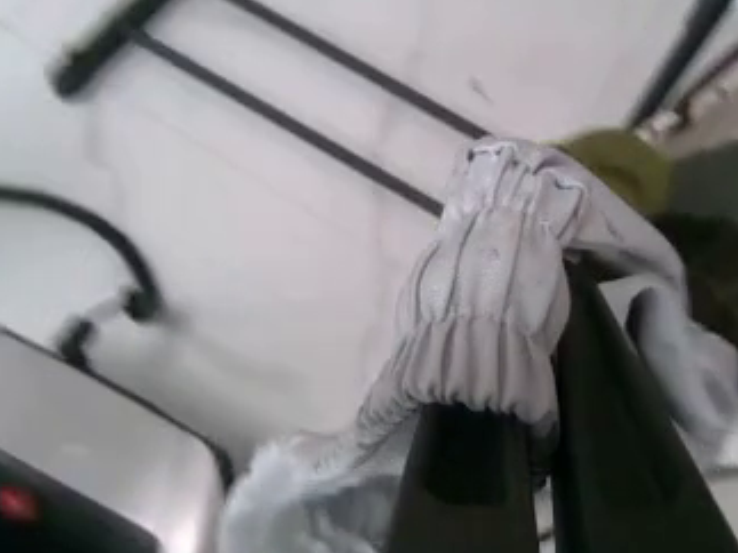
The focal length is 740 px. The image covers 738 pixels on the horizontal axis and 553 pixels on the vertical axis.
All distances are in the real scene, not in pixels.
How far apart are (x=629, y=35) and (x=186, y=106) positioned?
0.713 meters

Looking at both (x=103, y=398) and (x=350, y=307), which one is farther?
(x=350, y=307)

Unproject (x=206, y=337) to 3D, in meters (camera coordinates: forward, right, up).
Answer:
(0.999, -0.208, -0.080)

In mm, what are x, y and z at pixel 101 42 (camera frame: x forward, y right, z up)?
(1121, -380, 337)

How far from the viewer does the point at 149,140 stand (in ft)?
3.623

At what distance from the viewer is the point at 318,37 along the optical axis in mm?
1160

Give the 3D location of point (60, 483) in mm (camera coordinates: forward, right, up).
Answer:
(696, -275, -187)

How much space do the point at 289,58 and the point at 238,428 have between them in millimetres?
564

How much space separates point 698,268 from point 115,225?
79.1 cm

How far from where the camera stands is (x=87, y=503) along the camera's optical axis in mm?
690

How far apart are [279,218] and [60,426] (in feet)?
1.460

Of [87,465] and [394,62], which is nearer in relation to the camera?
[87,465]

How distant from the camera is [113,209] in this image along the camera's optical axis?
1.066 meters

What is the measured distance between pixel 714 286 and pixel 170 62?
0.848m

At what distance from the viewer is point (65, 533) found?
0.684m

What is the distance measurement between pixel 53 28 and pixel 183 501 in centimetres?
81.4

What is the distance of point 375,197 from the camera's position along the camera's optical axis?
107.5cm

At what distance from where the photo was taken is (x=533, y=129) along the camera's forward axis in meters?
1.114

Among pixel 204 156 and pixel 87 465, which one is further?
pixel 204 156

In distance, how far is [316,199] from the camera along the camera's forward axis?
107.4cm

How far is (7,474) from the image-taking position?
0.698 m
